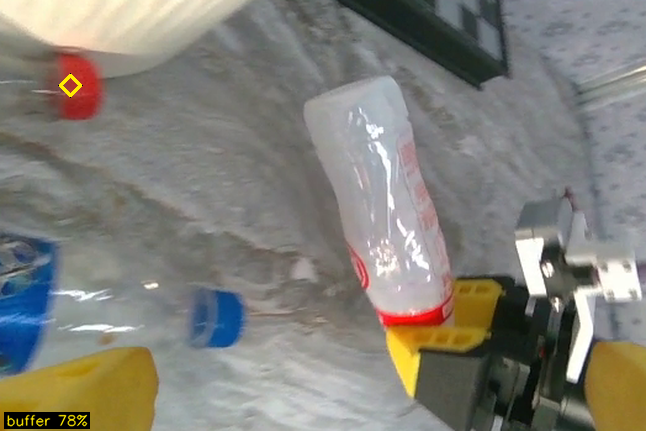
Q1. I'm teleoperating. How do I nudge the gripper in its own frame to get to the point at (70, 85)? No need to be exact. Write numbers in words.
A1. left: five inches, up: one inch and forward: six inches

